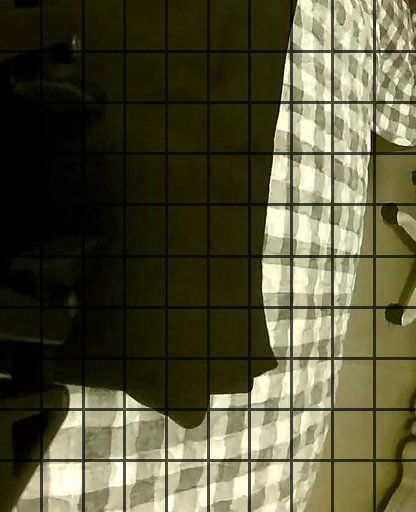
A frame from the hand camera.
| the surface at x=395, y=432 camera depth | 58.9 in |
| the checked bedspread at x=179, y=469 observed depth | 8.8 in |
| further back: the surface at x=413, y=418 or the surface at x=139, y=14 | the surface at x=413, y=418 |
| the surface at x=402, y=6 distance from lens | 18.7 in |
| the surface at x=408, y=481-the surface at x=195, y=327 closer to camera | the surface at x=195, y=327 |
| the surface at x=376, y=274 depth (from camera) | 50.4 in |
